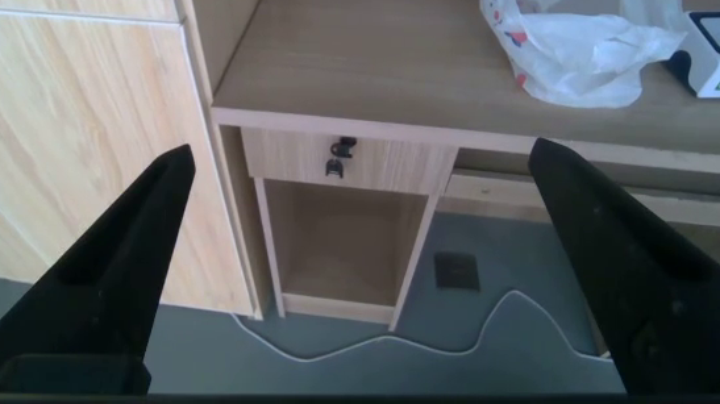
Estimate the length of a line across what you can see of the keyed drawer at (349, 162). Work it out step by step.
True span ~ 27.2 cm
Edge pixels: (246, 153), (447, 171)
Span in the image = sqrt((447 - 246)**2 + (171 - 153)**2) = 202 px
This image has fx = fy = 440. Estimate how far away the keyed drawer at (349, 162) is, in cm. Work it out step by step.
Depth = focal length * true span / span in the image = 440 * 27.2 / 202 = 59.2 cm
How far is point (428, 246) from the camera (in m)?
1.143
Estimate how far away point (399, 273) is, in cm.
89.6
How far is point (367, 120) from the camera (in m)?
0.517
